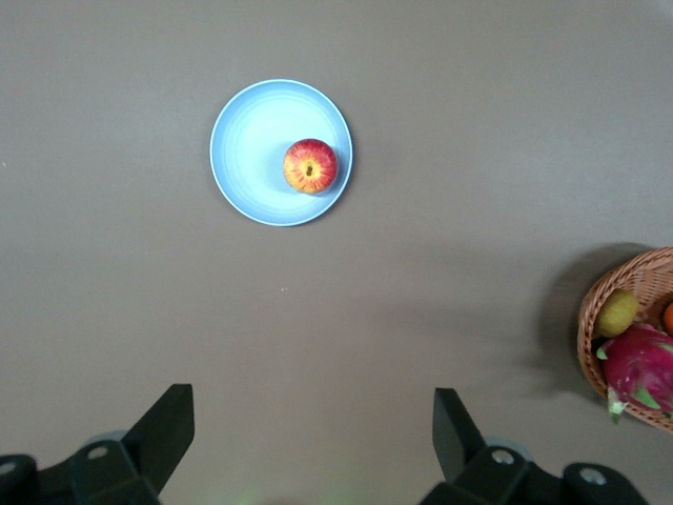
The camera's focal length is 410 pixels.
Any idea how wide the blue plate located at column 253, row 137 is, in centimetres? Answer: I'd estimate 20.1 centimetres.
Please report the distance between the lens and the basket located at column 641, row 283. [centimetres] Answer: The camera is 59.0 centimetres from the basket located at column 641, row 283.
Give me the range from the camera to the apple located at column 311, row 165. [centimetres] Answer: 52.4 centimetres, roughly.
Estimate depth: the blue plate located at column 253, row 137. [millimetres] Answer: Depth: 580 millimetres.
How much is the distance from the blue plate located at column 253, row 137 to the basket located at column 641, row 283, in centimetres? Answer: 60.2 centimetres or so.
